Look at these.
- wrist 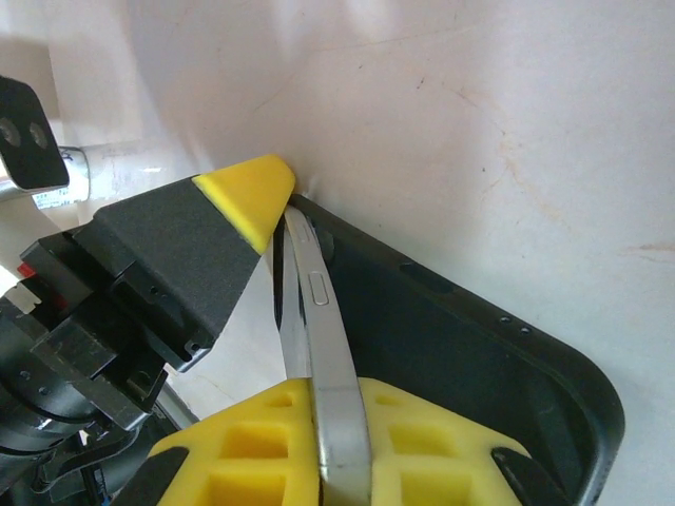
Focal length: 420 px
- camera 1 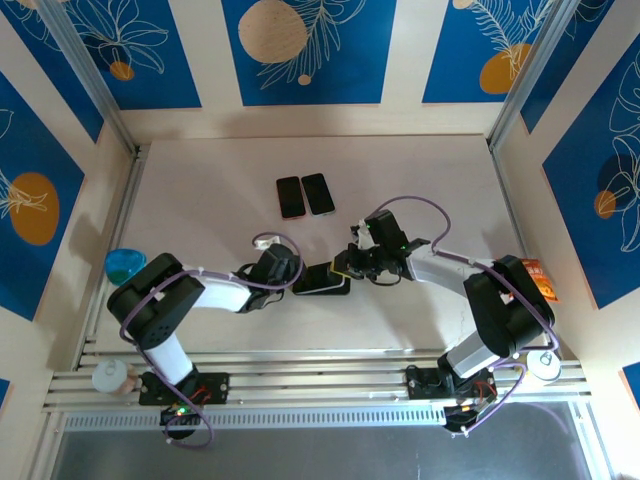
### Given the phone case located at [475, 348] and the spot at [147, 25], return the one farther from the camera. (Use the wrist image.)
the spot at [147, 25]

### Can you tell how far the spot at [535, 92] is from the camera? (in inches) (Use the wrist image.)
4 in

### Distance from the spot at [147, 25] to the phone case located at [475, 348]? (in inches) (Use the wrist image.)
12 in

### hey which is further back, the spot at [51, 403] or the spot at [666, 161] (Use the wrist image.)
the spot at [51, 403]

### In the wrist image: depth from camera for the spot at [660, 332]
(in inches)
4 in

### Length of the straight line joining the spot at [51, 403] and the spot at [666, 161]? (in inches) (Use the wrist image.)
8 in

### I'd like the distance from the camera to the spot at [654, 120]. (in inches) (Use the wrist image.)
4 in

